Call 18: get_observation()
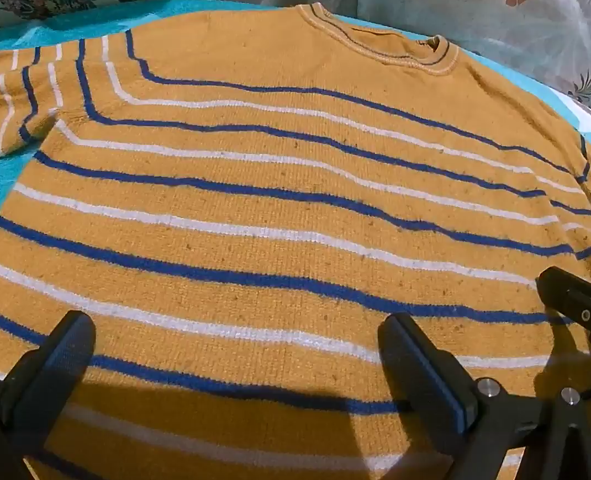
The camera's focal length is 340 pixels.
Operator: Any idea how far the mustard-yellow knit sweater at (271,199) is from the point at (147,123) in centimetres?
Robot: 8.1 centimetres
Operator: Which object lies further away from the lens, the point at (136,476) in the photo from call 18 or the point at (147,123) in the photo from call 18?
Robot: the point at (147,123) in the photo from call 18
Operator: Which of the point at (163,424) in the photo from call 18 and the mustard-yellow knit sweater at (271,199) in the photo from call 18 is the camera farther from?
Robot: the mustard-yellow knit sweater at (271,199) in the photo from call 18
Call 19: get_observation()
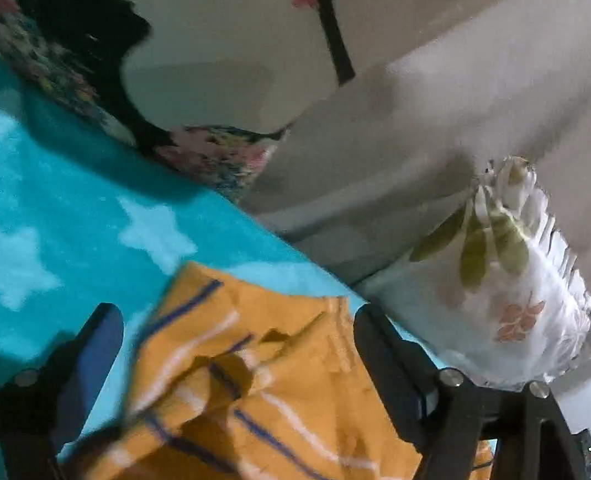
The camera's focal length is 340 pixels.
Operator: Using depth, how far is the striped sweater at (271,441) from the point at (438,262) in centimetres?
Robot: 22.2 centimetres
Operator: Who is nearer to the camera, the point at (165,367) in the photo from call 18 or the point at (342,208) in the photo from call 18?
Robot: the point at (165,367) in the photo from call 18
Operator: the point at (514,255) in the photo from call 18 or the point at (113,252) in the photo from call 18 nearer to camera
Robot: the point at (113,252) in the photo from call 18
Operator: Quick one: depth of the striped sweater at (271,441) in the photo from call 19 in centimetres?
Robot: 16.3 centimetres
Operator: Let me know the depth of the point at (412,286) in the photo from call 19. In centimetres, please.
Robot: 33.4 centimetres
